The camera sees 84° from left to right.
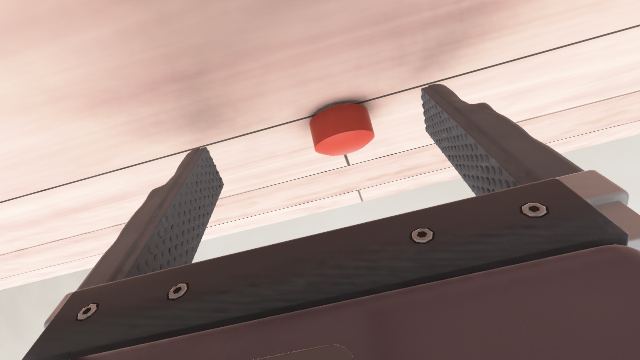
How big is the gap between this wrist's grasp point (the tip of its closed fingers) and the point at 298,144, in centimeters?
6.8

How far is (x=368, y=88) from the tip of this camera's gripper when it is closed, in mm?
40

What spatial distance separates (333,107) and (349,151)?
1.28 inches

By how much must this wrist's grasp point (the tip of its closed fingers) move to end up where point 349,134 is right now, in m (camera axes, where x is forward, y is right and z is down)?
(0.010, 0.018, -0.004)

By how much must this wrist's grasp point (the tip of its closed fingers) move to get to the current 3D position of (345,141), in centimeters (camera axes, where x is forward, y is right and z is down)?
(1.4, 1.6, 0.0)

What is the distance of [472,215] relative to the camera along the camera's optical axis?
0.069 meters

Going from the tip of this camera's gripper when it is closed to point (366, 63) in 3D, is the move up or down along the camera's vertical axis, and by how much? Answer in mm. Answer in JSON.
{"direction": "up", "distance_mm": 33}

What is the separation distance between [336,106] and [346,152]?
0.033 meters

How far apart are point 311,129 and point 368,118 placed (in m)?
0.033

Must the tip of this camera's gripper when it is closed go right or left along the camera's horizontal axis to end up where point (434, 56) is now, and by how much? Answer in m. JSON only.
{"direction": "right", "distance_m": 0.057}

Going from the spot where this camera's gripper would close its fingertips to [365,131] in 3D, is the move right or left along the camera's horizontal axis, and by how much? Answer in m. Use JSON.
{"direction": "right", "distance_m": 0.027}

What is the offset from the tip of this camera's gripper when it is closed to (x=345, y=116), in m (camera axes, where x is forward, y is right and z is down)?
(0.011, 0.016, -0.014)

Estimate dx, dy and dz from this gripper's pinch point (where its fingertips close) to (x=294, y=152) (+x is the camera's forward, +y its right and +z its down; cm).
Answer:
(8.1, -1.7, 0.1)

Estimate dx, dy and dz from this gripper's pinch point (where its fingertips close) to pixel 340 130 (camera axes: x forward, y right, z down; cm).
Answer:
(0.9, 1.3, -0.6)

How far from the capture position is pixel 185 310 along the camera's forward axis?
68mm

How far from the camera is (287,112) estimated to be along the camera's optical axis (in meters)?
0.198

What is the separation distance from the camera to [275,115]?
0.199 m

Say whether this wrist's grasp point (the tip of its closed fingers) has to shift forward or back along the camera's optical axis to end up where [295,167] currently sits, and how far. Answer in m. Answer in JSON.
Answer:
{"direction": "forward", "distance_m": 0.119}

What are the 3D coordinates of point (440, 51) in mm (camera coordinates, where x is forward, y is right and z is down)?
(171, 57, -61)

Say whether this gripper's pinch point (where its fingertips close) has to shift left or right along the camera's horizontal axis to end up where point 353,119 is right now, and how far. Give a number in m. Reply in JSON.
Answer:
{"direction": "right", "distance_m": 0.020}
